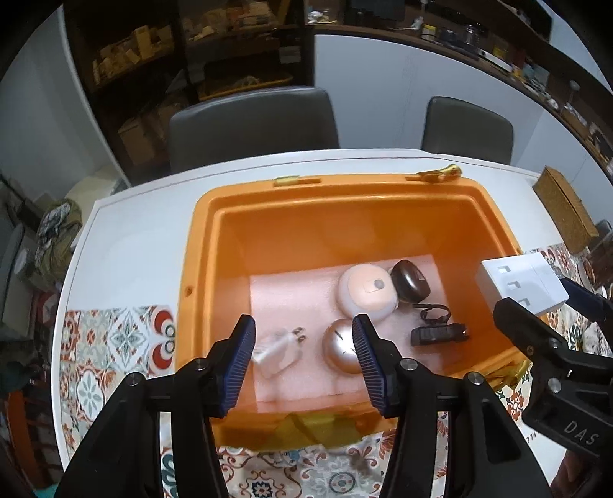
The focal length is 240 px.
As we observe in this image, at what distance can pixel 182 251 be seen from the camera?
0.333m

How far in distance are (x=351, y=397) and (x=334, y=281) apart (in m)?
0.141

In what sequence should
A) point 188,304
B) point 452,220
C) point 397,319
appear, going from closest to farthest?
point 188,304 → point 452,220 → point 397,319

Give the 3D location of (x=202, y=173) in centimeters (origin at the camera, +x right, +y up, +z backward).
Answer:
(-20.8, 17.9, -42.8)

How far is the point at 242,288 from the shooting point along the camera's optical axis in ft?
0.814

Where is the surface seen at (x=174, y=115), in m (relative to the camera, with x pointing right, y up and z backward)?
(-0.275, 0.308, -0.376)

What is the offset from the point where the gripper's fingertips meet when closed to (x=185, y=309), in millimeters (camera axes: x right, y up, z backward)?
(-75, 3, -5)

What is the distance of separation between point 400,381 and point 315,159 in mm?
442

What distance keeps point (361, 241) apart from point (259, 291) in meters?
0.135

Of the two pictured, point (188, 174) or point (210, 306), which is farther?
point (188, 174)

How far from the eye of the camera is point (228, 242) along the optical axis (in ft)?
0.672

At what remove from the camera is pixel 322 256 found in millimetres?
274

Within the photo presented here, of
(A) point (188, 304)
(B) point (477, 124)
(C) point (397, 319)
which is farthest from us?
(B) point (477, 124)

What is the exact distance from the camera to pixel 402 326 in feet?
0.848

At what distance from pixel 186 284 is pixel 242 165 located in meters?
0.358

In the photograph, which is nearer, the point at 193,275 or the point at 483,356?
the point at 193,275

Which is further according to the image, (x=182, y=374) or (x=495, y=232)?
(x=495, y=232)

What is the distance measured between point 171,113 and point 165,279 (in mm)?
826

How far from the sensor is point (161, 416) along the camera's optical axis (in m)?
0.208

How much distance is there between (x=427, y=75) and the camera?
0.593 metres

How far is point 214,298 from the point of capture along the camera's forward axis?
159mm

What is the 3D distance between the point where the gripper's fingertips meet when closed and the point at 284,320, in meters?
0.143

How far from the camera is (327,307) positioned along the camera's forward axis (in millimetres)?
274

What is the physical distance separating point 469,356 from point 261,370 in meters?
0.245

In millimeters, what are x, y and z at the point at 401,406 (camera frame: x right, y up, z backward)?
(32, -48, -62)

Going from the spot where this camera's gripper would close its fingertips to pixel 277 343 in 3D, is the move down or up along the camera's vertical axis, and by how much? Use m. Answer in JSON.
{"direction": "down", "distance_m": 0.051}

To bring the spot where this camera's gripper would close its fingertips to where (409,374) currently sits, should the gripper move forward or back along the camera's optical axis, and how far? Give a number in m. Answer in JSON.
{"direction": "back", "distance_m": 0.061}
